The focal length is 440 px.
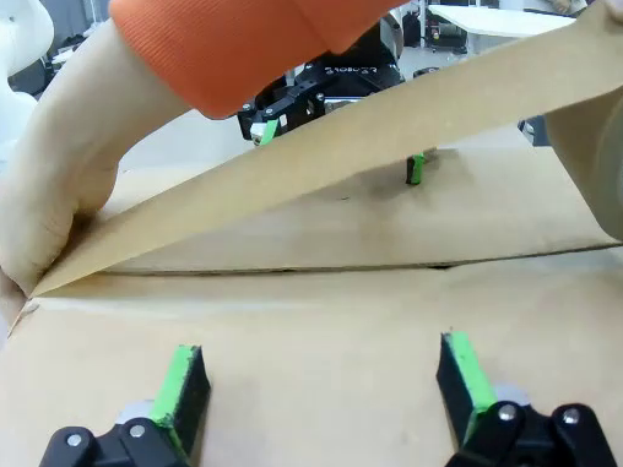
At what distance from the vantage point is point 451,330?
0.159 m

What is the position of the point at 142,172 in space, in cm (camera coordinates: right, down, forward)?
(-13.6, -4.9, 34.0)

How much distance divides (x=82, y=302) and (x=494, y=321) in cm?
19.7

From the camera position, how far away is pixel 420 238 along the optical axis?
22.8 cm

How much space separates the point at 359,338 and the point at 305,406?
3.5cm

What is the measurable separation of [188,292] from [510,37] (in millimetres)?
1329

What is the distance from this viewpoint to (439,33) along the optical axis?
4.299 m

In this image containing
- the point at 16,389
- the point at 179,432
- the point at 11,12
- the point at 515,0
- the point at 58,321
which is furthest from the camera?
the point at 515,0

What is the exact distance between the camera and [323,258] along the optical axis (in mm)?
217

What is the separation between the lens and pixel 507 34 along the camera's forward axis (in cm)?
116.4

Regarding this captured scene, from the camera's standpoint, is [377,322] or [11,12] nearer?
[377,322]

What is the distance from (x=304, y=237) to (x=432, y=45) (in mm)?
4730

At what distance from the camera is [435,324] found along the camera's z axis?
16.4 cm

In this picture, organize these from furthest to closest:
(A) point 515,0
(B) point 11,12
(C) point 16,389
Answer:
(A) point 515,0 → (B) point 11,12 → (C) point 16,389

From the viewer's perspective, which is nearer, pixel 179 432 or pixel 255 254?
pixel 179 432

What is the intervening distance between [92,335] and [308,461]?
125 mm

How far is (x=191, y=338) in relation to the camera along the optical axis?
0.556 ft

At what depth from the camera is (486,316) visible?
0.163m

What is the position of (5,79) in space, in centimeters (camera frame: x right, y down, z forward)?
(-43.6, -21.9, 50.2)

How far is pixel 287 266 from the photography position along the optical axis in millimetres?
205

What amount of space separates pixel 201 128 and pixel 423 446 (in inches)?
24.28

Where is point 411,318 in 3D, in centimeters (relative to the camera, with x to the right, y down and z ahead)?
(3.9, 3.3, 16.8)

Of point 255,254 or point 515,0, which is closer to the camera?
point 255,254
